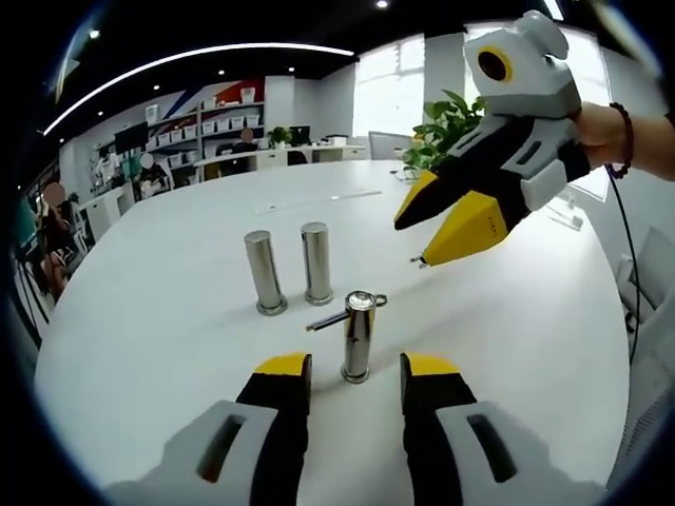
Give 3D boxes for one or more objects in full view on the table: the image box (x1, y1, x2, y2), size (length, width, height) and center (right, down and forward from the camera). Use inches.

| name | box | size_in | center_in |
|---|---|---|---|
| silver metal cylinder | [341, 291, 377, 384] | [0.6, 0.4, 2.5] | [0.4, 1.9, 4.3] |

